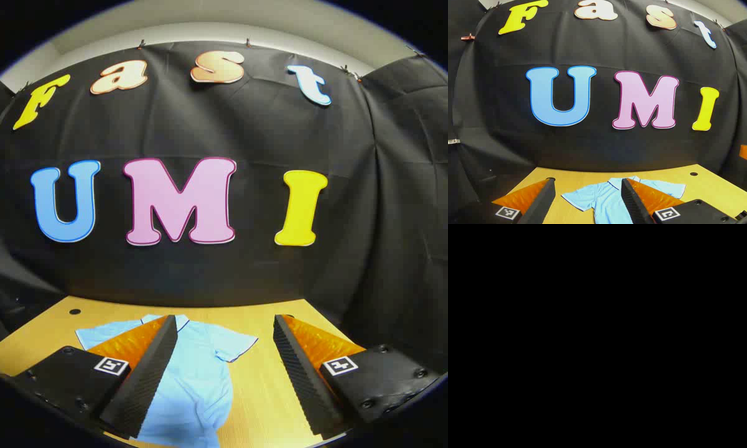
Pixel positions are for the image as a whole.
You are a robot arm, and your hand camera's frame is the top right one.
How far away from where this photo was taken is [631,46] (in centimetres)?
64.8

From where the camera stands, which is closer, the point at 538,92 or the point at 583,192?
the point at 583,192

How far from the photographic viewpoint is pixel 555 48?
613 mm

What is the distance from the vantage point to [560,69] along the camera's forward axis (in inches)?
24.32

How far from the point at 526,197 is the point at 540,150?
0.648m

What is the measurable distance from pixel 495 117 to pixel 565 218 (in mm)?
655

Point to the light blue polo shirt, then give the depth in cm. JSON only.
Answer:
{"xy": [612, 219], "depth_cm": 33.9}

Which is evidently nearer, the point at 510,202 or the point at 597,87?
the point at 510,202

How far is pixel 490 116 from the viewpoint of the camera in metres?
0.598

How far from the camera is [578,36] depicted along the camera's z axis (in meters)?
0.625

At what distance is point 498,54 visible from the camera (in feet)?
1.907

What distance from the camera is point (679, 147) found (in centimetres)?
70.4

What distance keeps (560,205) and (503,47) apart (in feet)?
3.097

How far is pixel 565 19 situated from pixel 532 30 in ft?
0.661

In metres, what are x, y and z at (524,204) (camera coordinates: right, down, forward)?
(-0.057, 0.084, 0.076)

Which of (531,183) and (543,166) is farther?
(543,166)

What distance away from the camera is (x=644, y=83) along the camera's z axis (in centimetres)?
64.9

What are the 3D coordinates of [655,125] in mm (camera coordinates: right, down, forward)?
(298, 76, 669)
